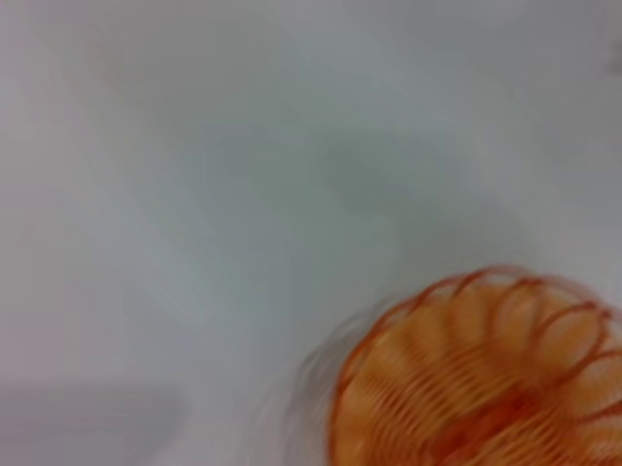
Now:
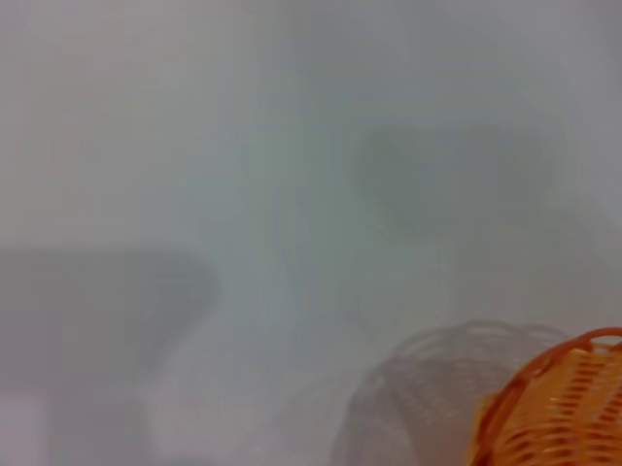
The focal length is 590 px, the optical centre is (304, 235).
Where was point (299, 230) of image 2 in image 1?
[205, 258]
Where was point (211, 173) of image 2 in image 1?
[125, 239]
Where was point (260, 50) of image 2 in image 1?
[134, 136]
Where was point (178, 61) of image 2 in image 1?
[74, 166]
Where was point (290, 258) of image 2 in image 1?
[204, 280]
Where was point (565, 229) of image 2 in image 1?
[407, 188]
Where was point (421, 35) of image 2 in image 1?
[255, 80]
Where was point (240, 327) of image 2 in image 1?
[182, 342]
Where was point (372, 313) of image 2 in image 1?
[278, 298]
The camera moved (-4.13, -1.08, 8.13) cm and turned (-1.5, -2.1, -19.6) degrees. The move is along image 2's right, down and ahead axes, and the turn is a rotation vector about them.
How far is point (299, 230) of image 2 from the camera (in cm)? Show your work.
In image 1: (205, 258)
Lens distortion: small
Without the rotation = (205, 258) rotated by (1.5, 2.1, 19.6) degrees = (227, 212)
Disparity in x = 227 − 299 = -72 px
Pixels from centre = 227 − 304 = -77 px
Depth = (focal length × move right − pixels from centre × move ahead) ÷ disparity = (590 × (-4.13) − (-77) × 8.13) ÷ (-72) = (-2436.7 − (-626.01)) ÷ (-72) = -1810.69 ÷ (-72) = 25.1 cm
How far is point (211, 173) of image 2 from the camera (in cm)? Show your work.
In image 1: (125, 239)
Lens distortion: small
Without the rotation = (125, 239) rotated by (1.5, 2.1, 19.6) degrees = (159, 168)
Disparity in x = 159 − 211 = -52 px
Pixels from centre = 159 − 304 = -145 px
Depth = (focal length × move right − pixels from centre × move ahead) ÷ disparity = (590 × (-4.13) − (-145) × 8.13) ÷ (-52) = (-2436.7 − (-1178.85)) ÷ (-52) = -1257.85 ÷ (-52) = 24.2 cm
